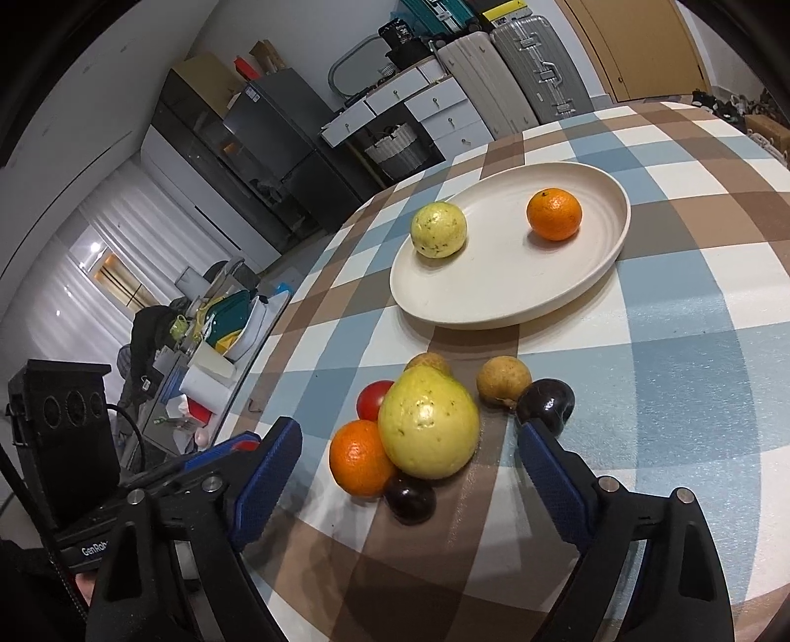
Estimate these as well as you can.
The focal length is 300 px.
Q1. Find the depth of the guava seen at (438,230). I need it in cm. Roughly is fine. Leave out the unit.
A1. 23

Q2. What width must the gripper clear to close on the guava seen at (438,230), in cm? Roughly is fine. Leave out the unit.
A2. 5

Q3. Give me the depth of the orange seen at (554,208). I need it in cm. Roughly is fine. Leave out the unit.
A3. 17

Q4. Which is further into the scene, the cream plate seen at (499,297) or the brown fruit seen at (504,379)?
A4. cream plate

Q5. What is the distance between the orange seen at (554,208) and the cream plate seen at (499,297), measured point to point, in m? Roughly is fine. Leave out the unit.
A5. 0.07

